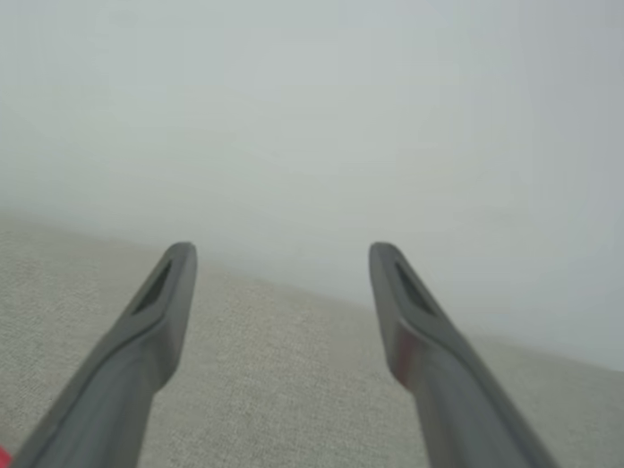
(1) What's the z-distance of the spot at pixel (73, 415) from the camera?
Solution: Depth: 6.2 centimetres.
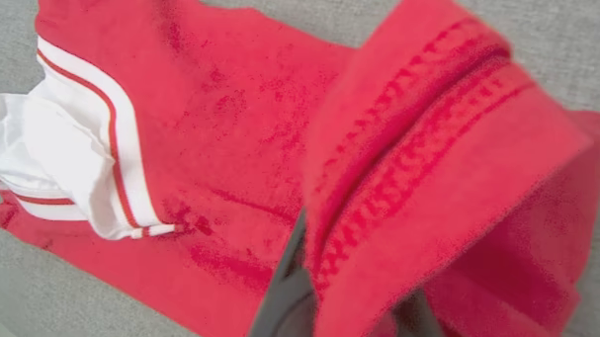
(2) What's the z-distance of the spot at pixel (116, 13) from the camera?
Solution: Depth: 26.0 centimetres.
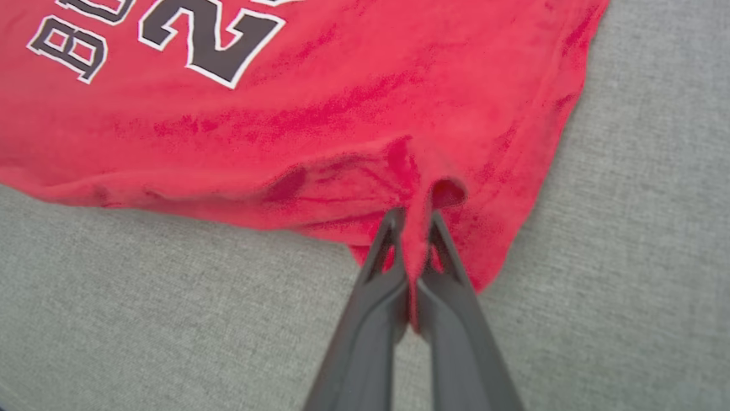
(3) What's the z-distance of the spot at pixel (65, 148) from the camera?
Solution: Depth: 21.0 centimetres.
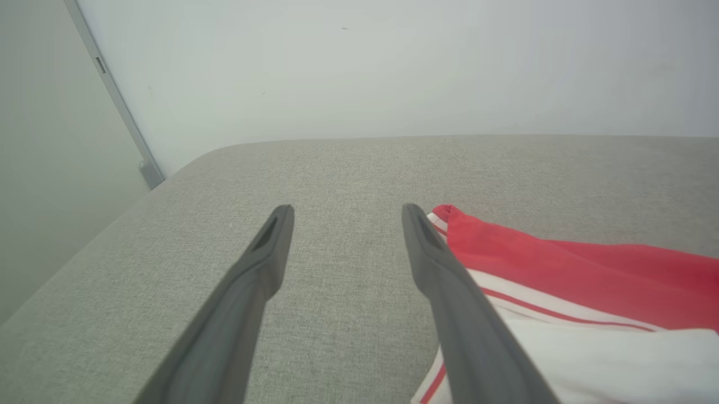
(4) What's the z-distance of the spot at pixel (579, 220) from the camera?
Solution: Depth: 25.4 centimetres.
